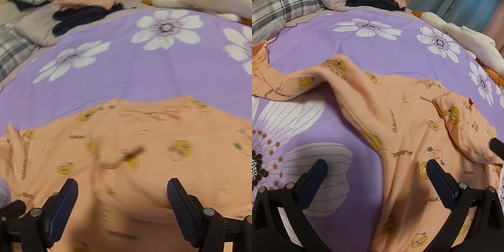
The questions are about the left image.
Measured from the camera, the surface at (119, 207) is fifteen centimetres away.
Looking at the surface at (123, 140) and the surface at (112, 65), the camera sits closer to the surface at (123, 140).
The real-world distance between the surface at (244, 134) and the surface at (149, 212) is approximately fifteen centimetres.
